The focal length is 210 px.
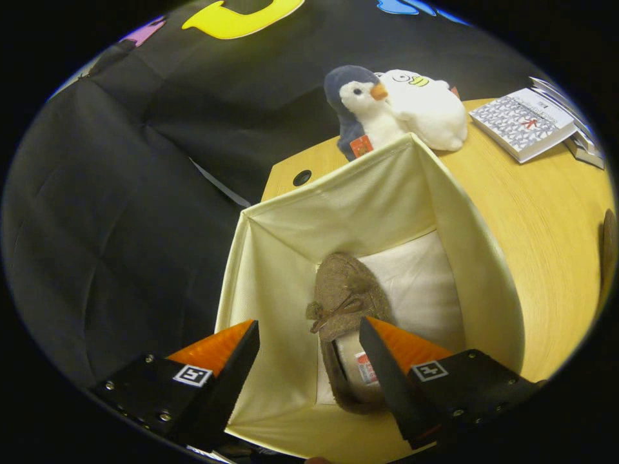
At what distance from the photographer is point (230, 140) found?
62.0 centimetres

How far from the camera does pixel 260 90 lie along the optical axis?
1.437 ft

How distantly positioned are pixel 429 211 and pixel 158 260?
2.431ft

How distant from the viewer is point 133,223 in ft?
1.657

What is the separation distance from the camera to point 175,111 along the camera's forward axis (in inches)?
19.29

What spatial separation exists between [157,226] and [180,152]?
1.121ft

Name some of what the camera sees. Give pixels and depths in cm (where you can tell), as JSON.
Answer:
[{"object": "penguin plush", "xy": [363, 106], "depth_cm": 24.1}, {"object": "wooden table", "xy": [534, 212]}, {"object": "cream fabric storage box", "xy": [276, 258], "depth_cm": 23.5}, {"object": "brown suede shoe", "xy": [349, 297]}, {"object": "white plush", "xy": [428, 109], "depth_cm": 23.0}]

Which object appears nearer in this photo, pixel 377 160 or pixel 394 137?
pixel 377 160

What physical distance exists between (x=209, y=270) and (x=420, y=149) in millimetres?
786

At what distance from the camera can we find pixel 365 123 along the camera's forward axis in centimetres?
26.8

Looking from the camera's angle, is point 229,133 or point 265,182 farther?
point 265,182

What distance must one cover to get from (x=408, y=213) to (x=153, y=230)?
719 mm

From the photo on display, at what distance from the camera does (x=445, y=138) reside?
259 mm

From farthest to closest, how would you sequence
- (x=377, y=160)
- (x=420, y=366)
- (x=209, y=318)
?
(x=209, y=318)
(x=377, y=160)
(x=420, y=366)

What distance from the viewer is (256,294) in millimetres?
189

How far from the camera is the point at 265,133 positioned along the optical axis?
58.3 centimetres

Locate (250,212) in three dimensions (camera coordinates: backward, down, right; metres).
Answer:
(-0.204, -0.023, -0.059)

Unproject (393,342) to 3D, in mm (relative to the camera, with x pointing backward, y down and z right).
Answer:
(-99, 72, 48)
